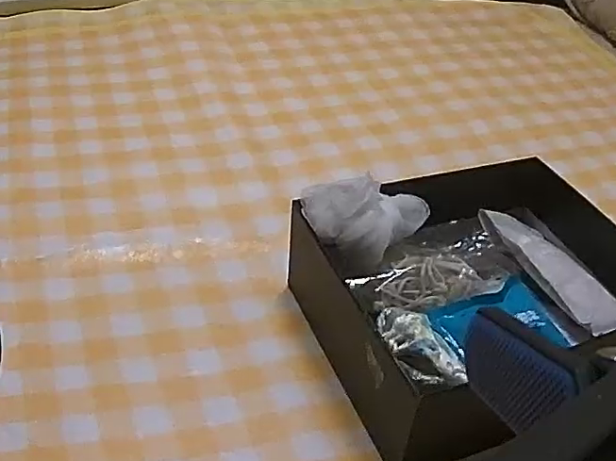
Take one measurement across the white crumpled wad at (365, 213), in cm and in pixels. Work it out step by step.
Real size ≈ 5.3 cm
Edges: (335, 181), (395, 246)
Size in the image = √((395 − 335)² + (246 − 181)²) = 88 px
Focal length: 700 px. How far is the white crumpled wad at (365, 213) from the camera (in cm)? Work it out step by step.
Depth = focal length × real size / size in the image = 700 × 5.3 / 88 = 42.2 cm
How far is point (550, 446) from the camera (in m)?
0.071
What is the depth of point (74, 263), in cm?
46.4
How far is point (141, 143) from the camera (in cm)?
58.8
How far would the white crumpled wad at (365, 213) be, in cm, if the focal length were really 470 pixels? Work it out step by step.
Depth = focal length × real size / size in the image = 470 × 5.3 / 88 = 28.3 cm
